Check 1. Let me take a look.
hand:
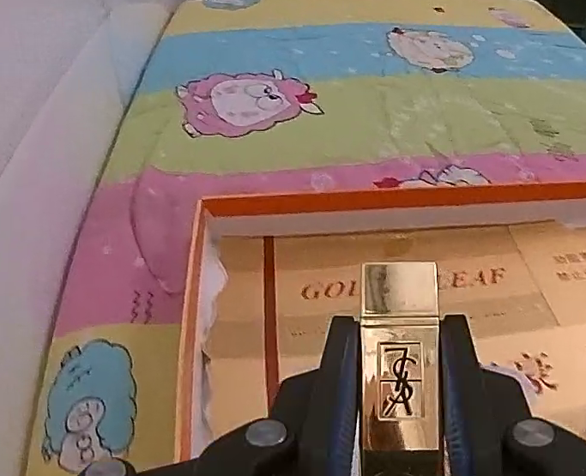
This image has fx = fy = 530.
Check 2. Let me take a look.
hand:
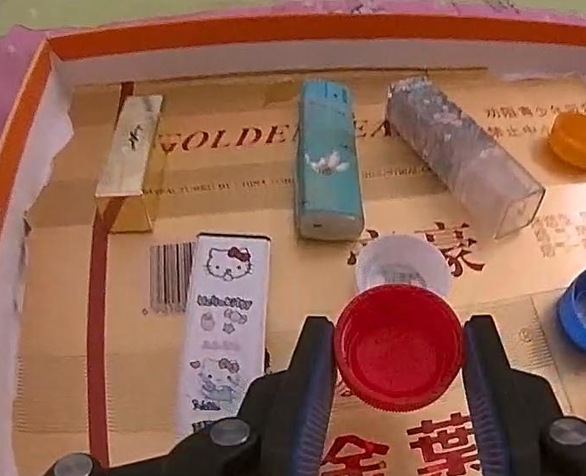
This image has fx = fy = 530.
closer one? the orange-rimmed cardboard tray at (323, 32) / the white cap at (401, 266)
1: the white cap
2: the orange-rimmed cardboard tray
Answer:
1
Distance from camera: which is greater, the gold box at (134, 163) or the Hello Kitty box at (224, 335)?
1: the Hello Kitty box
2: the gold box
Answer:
2
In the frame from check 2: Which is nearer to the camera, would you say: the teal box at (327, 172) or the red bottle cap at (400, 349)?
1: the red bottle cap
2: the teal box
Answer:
1
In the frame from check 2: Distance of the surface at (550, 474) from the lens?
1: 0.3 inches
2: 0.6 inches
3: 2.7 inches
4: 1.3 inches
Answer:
3
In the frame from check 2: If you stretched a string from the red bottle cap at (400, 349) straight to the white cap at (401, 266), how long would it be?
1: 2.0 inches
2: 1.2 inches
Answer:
1
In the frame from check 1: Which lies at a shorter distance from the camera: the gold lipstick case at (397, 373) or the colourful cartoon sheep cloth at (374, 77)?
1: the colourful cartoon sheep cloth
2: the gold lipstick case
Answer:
2
